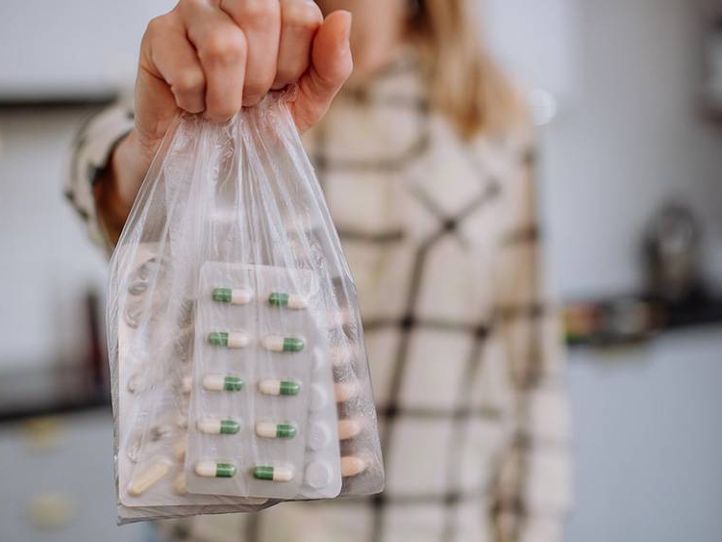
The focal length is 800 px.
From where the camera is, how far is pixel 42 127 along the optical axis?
201cm

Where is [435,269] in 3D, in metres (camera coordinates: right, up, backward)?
(0.09, 0.00, -0.91)

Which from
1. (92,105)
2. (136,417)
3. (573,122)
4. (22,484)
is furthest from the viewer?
(573,122)

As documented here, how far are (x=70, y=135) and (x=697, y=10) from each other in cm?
202

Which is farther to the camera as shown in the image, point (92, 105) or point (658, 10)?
point (658, 10)

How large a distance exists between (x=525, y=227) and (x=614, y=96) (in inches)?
69.2

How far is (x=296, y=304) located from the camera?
0.35 metres

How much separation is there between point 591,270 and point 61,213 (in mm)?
1603

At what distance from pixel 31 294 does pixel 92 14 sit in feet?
2.41

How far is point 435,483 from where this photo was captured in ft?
2.88

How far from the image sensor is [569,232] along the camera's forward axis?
8.29 feet

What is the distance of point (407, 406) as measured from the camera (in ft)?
2.90

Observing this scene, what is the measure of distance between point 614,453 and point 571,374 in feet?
0.83

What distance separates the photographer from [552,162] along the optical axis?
2492 millimetres

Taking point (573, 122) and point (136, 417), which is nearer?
point (136, 417)

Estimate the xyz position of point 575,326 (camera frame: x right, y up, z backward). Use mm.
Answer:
(540, -141, -2000)

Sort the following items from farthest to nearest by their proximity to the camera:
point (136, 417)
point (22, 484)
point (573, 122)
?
1. point (573, 122)
2. point (22, 484)
3. point (136, 417)

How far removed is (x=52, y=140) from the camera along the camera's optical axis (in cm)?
201

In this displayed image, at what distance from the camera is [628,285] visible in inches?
103

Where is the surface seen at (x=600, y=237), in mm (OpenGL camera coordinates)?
(774, 109, -2567)

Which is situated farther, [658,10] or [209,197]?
[658,10]

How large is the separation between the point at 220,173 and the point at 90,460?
1355 mm

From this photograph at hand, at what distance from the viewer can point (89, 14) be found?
1.70 meters
